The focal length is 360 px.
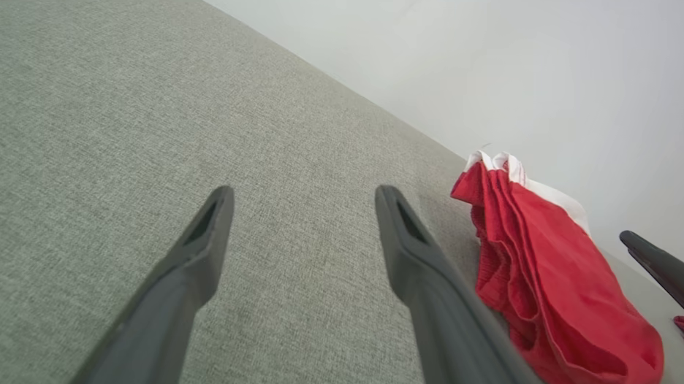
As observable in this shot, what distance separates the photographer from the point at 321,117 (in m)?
0.306

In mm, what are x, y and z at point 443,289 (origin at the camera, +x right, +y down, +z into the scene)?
(19, 19, 75)

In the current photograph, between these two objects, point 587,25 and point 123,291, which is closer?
point 123,291

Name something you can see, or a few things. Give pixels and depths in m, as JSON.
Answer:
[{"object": "garment", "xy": [555, 289], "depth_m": 0.232}]

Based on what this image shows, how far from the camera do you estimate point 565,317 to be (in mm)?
221

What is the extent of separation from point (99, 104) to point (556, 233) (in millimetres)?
308

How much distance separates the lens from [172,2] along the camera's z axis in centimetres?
33.4

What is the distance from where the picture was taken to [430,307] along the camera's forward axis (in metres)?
0.074

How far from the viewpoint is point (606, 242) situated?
2.495ft

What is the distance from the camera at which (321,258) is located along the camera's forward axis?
20.0 cm

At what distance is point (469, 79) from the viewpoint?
0.595m

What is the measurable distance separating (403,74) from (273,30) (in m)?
0.224

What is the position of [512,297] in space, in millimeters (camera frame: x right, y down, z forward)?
(104, 65, 239)

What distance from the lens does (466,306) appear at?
2.80 inches

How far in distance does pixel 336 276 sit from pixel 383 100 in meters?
0.471

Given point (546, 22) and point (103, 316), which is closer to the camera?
point (103, 316)

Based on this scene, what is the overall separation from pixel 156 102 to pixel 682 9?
28.62 inches

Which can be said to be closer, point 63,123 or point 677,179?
point 63,123
